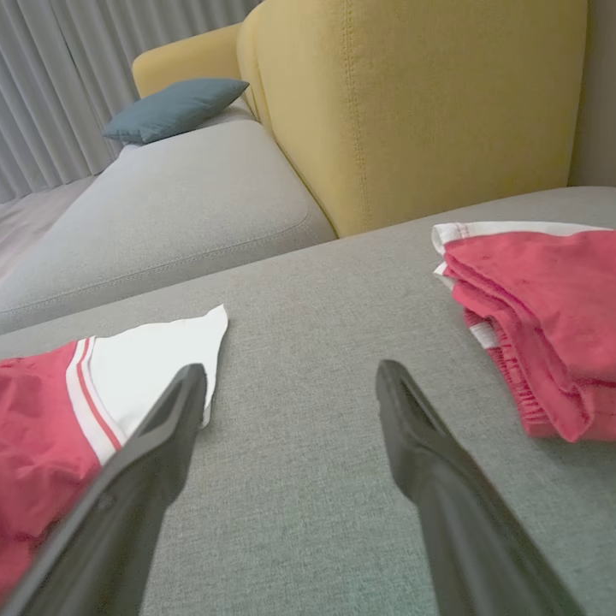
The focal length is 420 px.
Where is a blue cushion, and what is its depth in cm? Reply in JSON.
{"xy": [168, 112], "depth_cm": 150.9}
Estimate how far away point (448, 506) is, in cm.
7.2
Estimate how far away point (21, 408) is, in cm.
27.2
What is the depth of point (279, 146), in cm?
108.6
